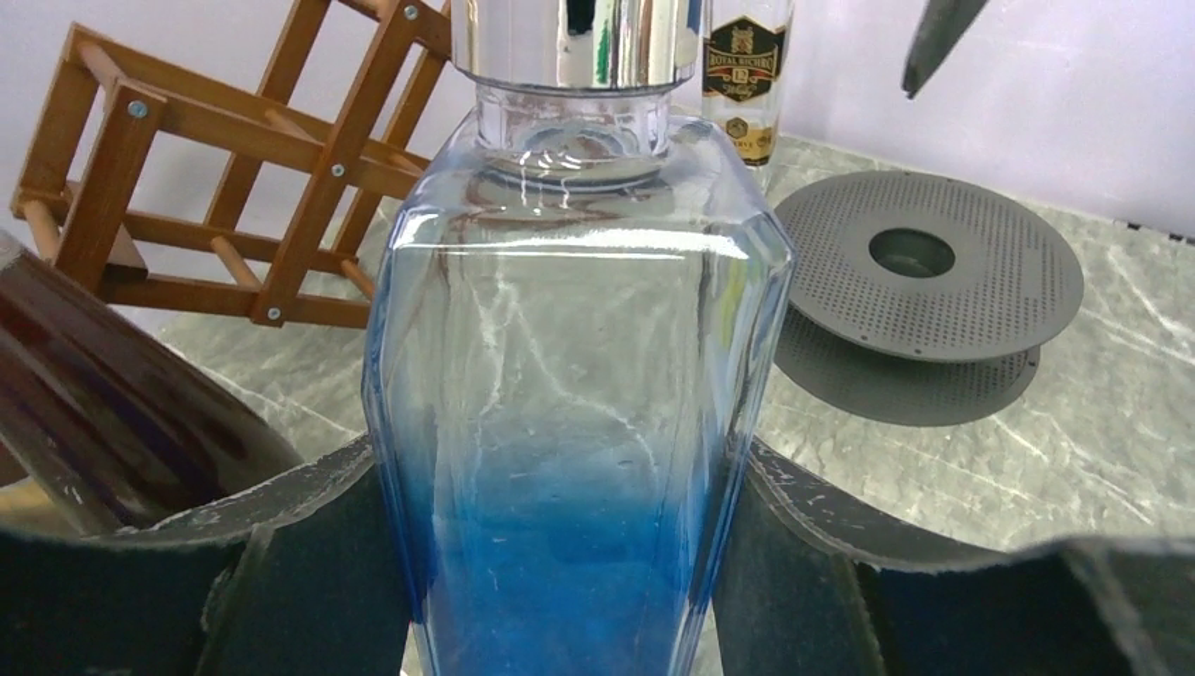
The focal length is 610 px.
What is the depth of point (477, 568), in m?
0.099
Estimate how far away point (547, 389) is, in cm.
8.3
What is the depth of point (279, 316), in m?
0.404
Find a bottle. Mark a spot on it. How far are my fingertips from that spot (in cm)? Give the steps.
Where the fingertips would meet: pixel (571, 413), depth: about 14.9 cm
Bottle: pixel (130, 435), depth: about 19.7 cm
Ahead = object depth - fingertip depth = 19.7 - 14.9 = 4.8 cm
Right of the fingertips: about -14.7 cm
Down from the fingertips: about 1.3 cm
Distance = sqrt(ahead^2 + right^2 + down^2) = sqrt(4.8^2 + (-14.7)^2 + 1.3^2) = 15.5 cm
